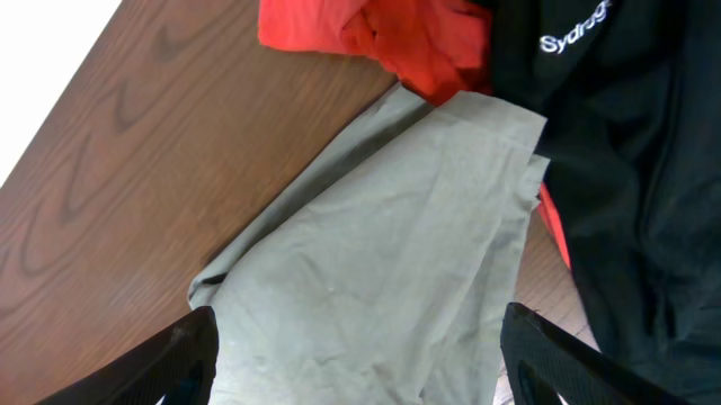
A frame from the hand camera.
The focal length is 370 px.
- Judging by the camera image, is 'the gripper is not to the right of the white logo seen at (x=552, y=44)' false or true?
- True.
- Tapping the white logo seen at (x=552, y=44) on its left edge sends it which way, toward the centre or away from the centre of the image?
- Away from the centre.
